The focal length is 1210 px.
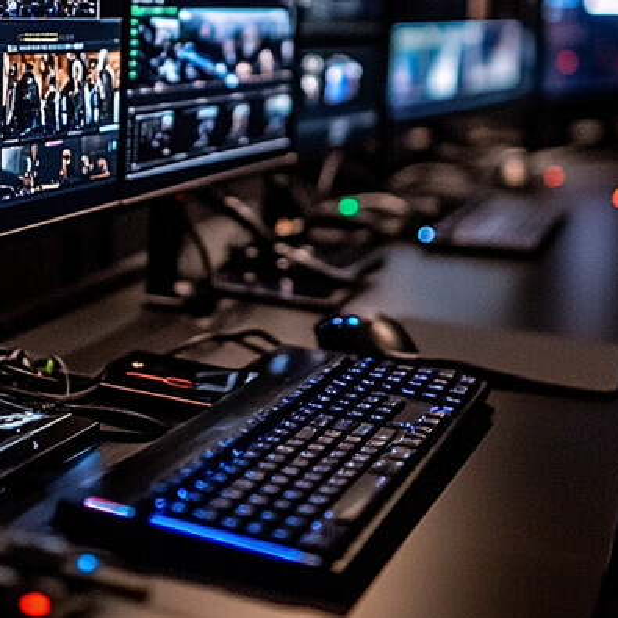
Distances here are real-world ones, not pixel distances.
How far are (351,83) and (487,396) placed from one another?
3.42 feet

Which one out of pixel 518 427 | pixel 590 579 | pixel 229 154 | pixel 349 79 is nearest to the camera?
pixel 590 579

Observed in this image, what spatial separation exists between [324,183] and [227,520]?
5.11 ft

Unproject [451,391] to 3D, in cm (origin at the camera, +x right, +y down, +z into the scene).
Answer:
(13, 7, 110)

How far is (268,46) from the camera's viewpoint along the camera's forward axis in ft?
5.42

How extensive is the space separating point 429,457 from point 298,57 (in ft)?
3.11

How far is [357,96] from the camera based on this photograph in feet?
6.98

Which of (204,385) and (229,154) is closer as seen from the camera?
(204,385)

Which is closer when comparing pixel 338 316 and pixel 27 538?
pixel 27 538

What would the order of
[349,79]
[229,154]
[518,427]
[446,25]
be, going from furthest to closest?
[446,25]
[349,79]
[229,154]
[518,427]

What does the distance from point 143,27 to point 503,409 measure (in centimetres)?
55

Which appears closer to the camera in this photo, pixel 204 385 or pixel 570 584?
pixel 570 584

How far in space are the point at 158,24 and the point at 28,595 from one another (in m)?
0.83

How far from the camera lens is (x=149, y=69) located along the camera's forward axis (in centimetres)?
133

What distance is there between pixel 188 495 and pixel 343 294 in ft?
2.58

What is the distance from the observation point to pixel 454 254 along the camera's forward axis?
1.96 m

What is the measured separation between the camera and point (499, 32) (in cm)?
288

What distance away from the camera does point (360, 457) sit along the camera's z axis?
0.92 m

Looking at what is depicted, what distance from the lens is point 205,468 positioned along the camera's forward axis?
0.87 meters

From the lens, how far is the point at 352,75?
2.09m

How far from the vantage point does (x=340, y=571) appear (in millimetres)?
765

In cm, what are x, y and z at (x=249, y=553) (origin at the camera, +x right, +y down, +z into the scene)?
(-4, 15, 78)

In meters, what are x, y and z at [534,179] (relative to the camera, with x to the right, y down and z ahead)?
(0.49, -0.28, 2.68)
